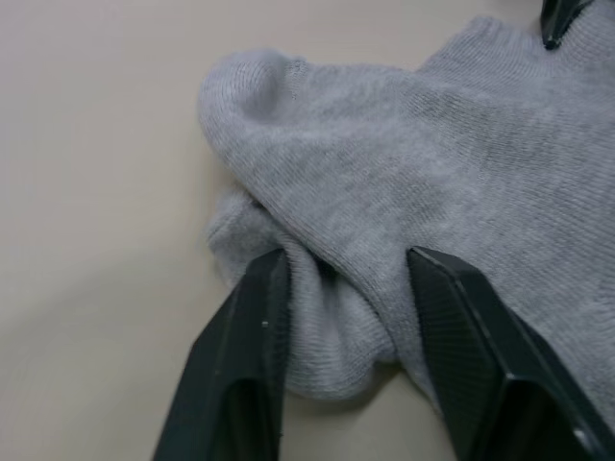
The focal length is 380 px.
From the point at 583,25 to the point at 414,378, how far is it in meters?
0.146

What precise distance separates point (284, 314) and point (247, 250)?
0.025m

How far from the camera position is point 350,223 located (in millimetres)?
94

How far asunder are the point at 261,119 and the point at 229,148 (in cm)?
2.1

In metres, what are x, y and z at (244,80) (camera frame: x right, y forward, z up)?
(-0.018, 0.110, 0.044)

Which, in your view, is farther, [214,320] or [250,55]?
[250,55]

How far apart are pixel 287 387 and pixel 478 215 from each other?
65 mm

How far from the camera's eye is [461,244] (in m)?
0.096

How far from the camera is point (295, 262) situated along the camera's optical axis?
0.300 ft

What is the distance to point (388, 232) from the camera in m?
0.096

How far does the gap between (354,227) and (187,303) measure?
0.167 feet

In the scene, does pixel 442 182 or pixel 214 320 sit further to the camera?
pixel 442 182

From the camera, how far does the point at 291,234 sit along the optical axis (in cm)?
9.5

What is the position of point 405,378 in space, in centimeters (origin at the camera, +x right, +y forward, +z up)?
(2.4, 9.1, -3.6)

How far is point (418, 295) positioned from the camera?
85mm

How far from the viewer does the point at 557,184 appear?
9.9 centimetres

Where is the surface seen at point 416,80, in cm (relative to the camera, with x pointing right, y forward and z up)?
(3.4, 11.6, 4.6)

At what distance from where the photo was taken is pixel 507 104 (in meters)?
0.111

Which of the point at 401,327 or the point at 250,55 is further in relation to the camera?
the point at 250,55

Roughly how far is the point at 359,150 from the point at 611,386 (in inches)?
3.08

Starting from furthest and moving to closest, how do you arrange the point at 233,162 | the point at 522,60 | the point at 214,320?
the point at 522,60
the point at 233,162
the point at 214,320

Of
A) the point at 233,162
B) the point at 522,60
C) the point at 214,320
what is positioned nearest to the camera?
the point at 214,320

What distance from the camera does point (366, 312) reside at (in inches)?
3.48
